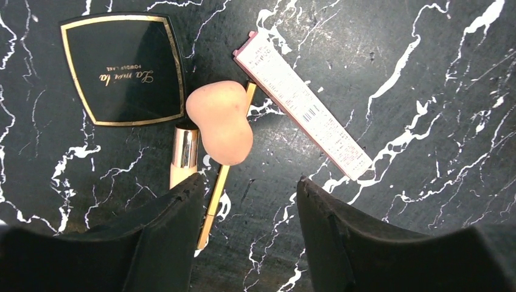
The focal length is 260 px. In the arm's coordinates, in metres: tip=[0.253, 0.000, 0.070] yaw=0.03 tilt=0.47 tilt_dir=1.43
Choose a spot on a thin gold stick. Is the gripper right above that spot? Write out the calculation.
Thin gold stick: pixel (251, 86)
Going straight down, the gripper lands at: (246, 160)
Offset right in the image ≈ 0.005 m
Offset up in the image ≈ 0.043 m
Image right, in the arm's axes = (cos(yaw), sin(yaw)) = (cos(0.03), sin(0.03)) = (1.000, 0.030)
Image up, in the arm's axes = (-sin(yaw), cos(yaw)) = (-0.030, 1.000)
Move = offset right × image right + offset up × image up = 0.005 × (1.000, 0.030) + 0.043 × (-0.030, 1.000) = (0.004, 0.043) m
New position = tip + move = (0.253, 0.000) + (0.004, 0.043) = (0.257, 0.043) m
Length of the move = √(0.004² + 0.043²) = 0.043 m
Lined up (within 0.02 m)? 0.043 ≥ 0.02, so no
